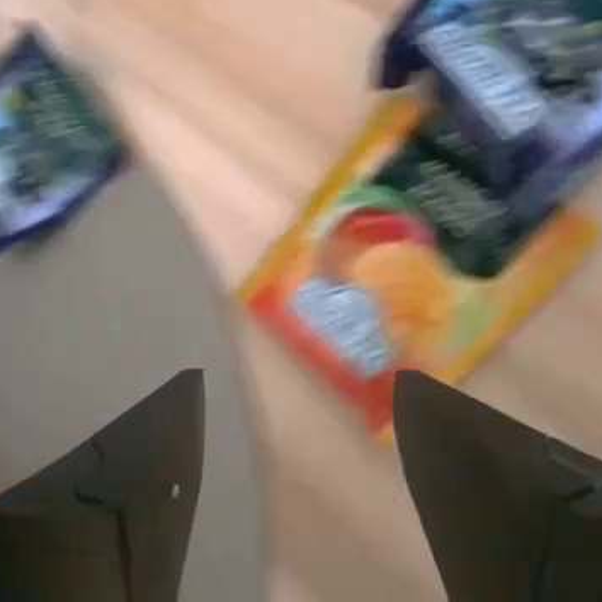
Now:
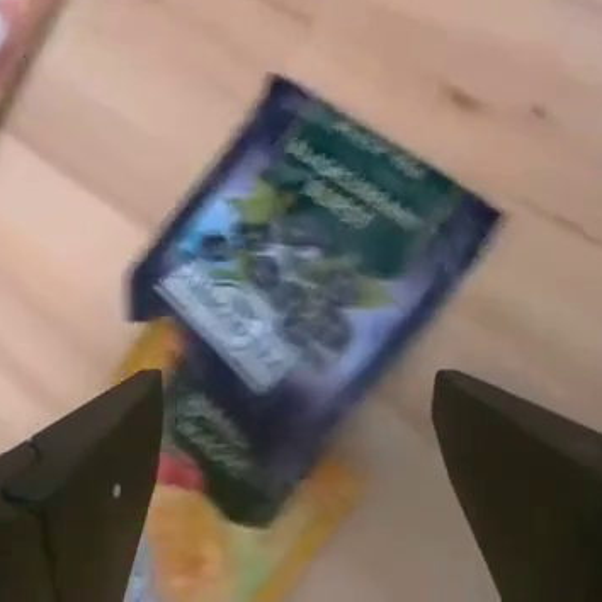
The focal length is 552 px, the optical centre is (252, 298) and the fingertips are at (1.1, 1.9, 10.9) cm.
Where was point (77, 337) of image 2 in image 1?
[312, 123]
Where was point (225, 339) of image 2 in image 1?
[479, 89]
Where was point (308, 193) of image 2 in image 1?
out of view
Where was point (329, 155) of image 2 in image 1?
out of view
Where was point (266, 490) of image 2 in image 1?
[496, 243]
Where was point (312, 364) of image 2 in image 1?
[561, 117]
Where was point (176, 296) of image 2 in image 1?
[431, 51]
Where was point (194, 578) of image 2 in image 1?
[418, 322]
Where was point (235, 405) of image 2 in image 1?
[476, 160]
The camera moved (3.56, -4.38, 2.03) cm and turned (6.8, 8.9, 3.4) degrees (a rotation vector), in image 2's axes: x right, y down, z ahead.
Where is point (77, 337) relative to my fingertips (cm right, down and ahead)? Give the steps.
Match in image 1: (312, 123)
Lens distortion: small
Without the rotation = (312, 123) rotated by (-6.8, -8.9, -3.4) degrees = (217, 193)
Parallax in y = 193 - 337 = -144 px
Pixels from centre = 193 - 298 = -105 px
Depth = (focal length * move down - pixels from centre * move ahead) / parallax = (552 * (-4.38) - (-105) * 2.03) / (-144) = (-2417.76 - (-213.15)) / (-144) = -2204.61 / (-144) = 15.3 cm
Right of the camera = (x - centre x) * depth / focal length = (77 - 252) * 15.3 / 552 = -4.9 cm
Down from the camera = (y - centre y) * depth / focal length = (337 - 298) * 15.3 / 552 = 1.1 cm
From the fingertips = (right, down, depth) - fingertips = (-4.9, 1.1, 15.3) - (1.1, 1.9, 10.9) = (-6.0, -0.8, 4.4) cm
Would the fingertips close on that exact spot? no
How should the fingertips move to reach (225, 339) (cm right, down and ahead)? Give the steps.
Match in image 1: (479, 89)
Lens distortion: small
Without the rotation = (479, 89) rotated by (-6.8, -8.9, -3.4) degrees = (368, 159)
Parallax in y = 159 - 339 = -180 px
Pixels from centre = 159 - 298 = -139 px
Depth = (focal length * move down - pixels from centre * move ahead) / parallax = (552 * (-4.38) - (-139) * 2.03) / (-180) = (-2417.76 - (-282.17)) / (-180) = -2135.59 / (-180) = 11.9 cm
Right of the camera = (x - centre x) * depth / focal length = (225 - 252) * 11.9 / 552 = -0.6 cm
Down from the camera = (y - centre y) * depth / focal length = (339 - 298) * 11.9 / 552 = 0.9 cm
From the fingertips = (right, down, depth) - fingertips = (-0.6, 0.9, 11.9) - (1.1, 1.9, 10.9) = (-1.7, -1.0, 1.0) cm
Would the fingertips close on that exact spot? maybe
